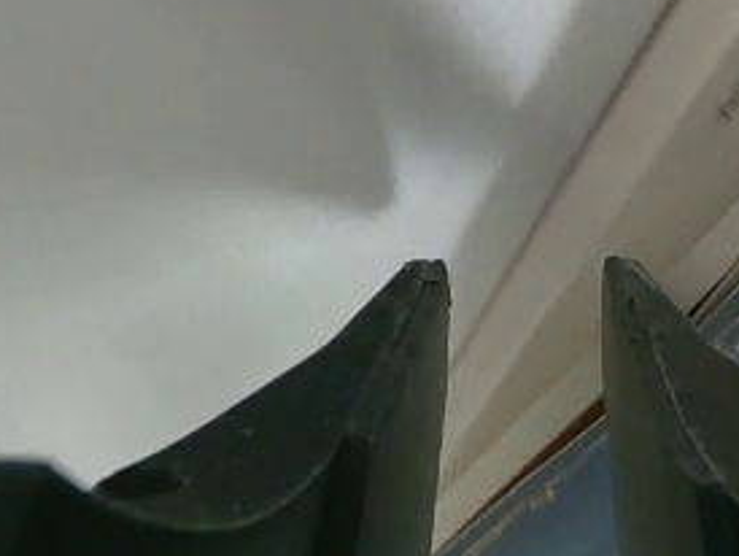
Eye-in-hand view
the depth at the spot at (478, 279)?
It's about 17.3 centimeters away.
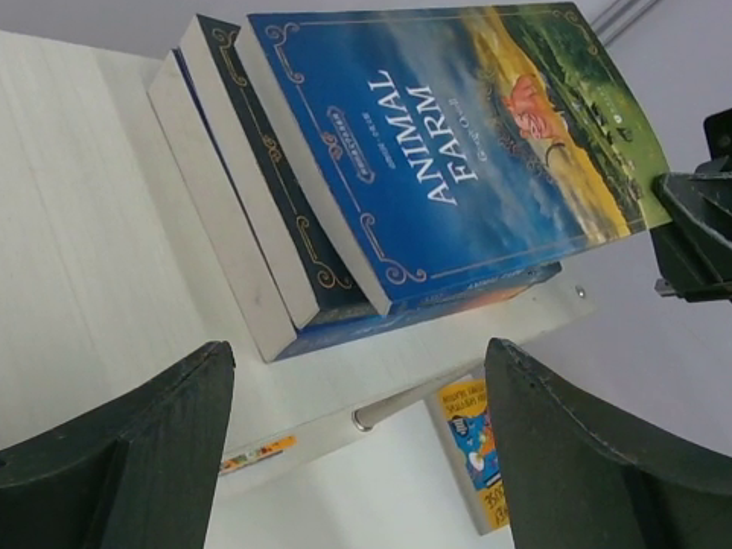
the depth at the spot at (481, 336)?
It's about 35.4 centimeters away.
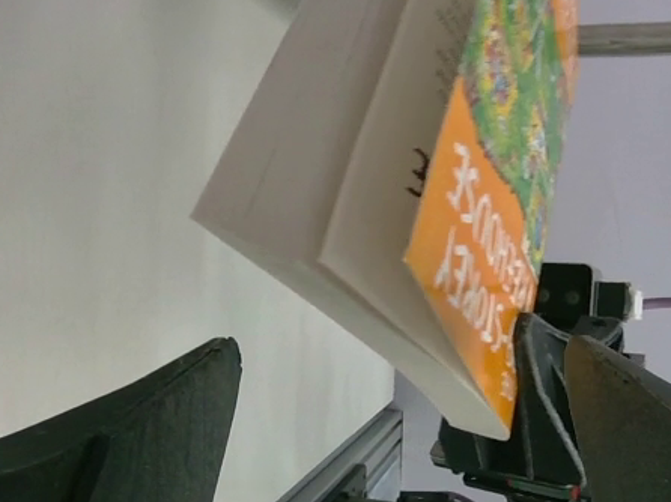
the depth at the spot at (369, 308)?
It's about 11.9 centimeters away.
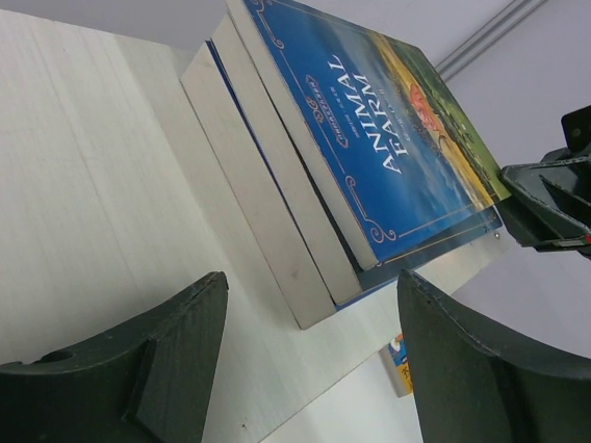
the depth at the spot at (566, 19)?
It's about 66.1 centimeters away.
